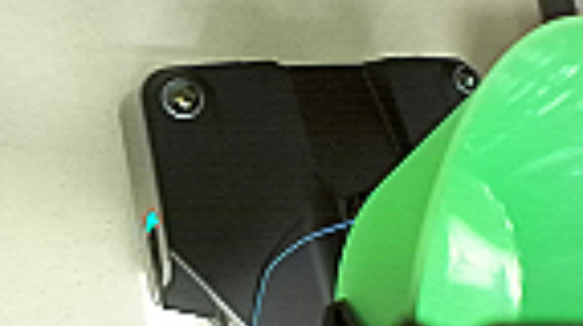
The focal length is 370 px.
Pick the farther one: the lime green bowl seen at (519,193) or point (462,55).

point (462,55)

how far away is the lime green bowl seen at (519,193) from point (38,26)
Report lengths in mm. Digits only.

874

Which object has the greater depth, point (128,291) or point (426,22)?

point (426,22)

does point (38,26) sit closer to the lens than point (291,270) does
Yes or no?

No.

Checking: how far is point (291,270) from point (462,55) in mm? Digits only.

1006

